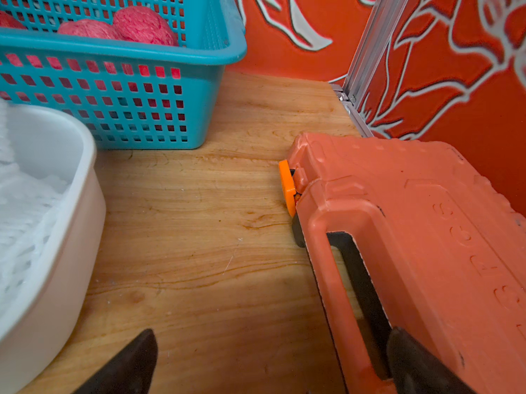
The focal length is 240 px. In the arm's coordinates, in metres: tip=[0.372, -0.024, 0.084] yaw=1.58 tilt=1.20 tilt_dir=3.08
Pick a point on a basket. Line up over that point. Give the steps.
Basket: at (141, 91)
Going straight down, the gripper lands at: (253, 373)
Offset right in the image ≈ -0.107 m
Offset up in the image ≈ 0.158 m
Image right, in the arm's axes = (cos(yaw), sin(yaw)) = (cos(1.58), sin(1.58)) = (-0.009, 1.000)
Image up, in the arm's axes = (-sin(yaw), cos(yaw)) = (-1.000, -0.009)
Move = offset right × image right + offset up × image up = -0.107 × (-0.009, 1.000) + 0.158 × (-1.000, -0.009) = (-0.157, -0.108) m
Goal = tip + move = (0.372, -0.024) + (-0.157, -0.108) = (0.215, -0.132) m
Length of the move = √((-0.157)² + (-0.108)²) = 0.191 m
Lined up before the move (within 0.02 m)? 0.191 ≥ 0.02, so no
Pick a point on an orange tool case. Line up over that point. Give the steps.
Orange tool case: at (457, 277)
Going straight down, the gripper lands at: (253, 373)
Offset right in the image ≈ 0.119 m
Offset up in the image ≈ 0.043 m
Image right, in the arm's axes = (cos(yaw), sin(yaw)) = (cos(1.58), sin(1.58)) = (-0.009, 1.000)
Image up, in the arm's axes = (-sin(yaw), cos(yaw)) = (-1.000, -0.009)
Move = offset right × image right + offset up × image up = 0.119 × (-0.009, 1.000) + 0.043 × (-1.000, -0.009) = (-0.044, 0.119) m
Goal = tip + move = (0.372, -0.024) + (-0.044, 0.119) = (0.328, 0.095) m
Length of the move = √((-0.044)² + 0.119²) = 0.127 m
Lined up before the move (within 0.02 m)? 0.127 ≥ 0.02, so no
